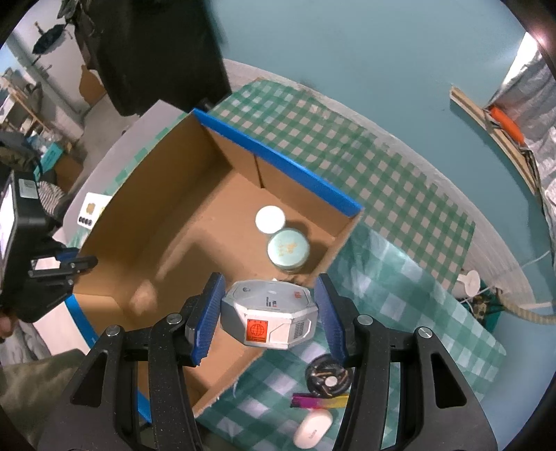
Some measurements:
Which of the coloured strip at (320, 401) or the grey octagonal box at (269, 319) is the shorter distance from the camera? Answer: grey octagonal box
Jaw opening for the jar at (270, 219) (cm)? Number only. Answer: 3
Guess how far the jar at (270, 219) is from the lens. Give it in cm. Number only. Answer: 23
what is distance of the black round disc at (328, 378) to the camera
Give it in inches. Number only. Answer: 8
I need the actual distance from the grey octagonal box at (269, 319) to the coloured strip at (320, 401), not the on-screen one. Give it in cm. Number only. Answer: 22
